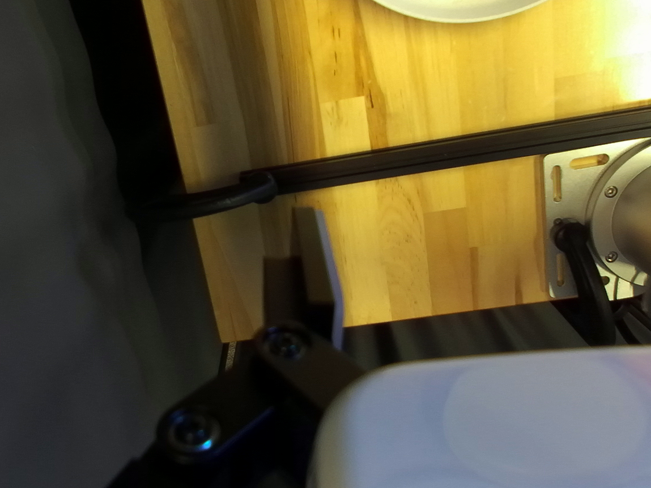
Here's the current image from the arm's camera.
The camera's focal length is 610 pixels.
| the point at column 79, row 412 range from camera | 455 mm. |
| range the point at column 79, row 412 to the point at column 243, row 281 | 172 mm. |
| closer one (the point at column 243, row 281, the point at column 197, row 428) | The point at column 197, row 428. |
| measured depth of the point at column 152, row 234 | 601 mm. |
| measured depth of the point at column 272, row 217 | 504 mm. |
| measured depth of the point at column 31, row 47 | 455 mm. |
